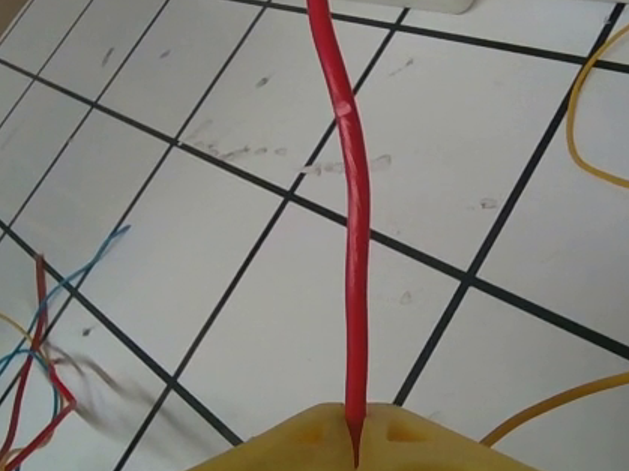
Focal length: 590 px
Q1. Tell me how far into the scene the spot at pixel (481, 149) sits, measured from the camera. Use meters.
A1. 0.237

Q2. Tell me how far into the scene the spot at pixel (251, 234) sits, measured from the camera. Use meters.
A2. 0.282

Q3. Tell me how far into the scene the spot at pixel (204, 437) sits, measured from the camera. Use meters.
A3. 0.250

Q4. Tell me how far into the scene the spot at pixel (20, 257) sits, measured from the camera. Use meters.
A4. 0.376

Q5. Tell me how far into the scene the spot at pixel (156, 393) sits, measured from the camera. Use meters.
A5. 0.273

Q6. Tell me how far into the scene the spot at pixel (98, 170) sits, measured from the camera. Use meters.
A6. 0.372

